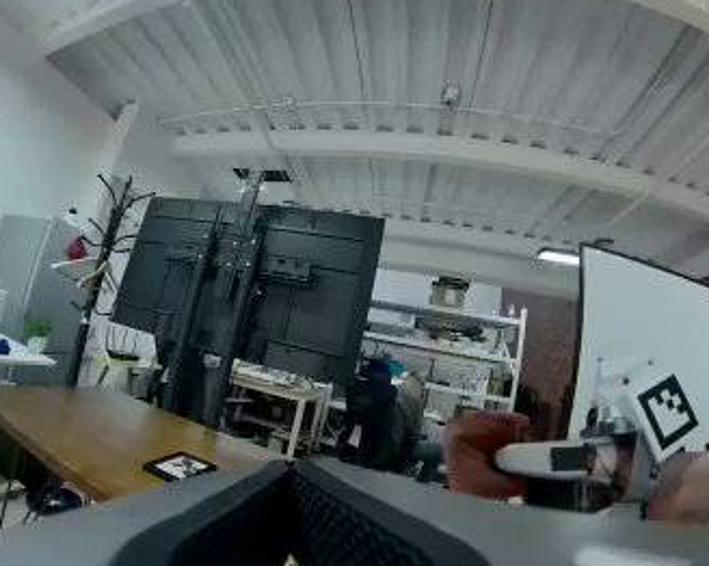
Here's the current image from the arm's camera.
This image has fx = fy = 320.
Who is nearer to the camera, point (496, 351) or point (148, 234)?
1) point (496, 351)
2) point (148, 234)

2

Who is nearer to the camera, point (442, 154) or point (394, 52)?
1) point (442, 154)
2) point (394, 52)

2

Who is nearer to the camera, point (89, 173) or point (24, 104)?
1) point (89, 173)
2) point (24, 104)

2

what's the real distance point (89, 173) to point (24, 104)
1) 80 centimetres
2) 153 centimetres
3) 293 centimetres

1

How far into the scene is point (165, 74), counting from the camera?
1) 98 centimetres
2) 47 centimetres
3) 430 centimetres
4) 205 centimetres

4

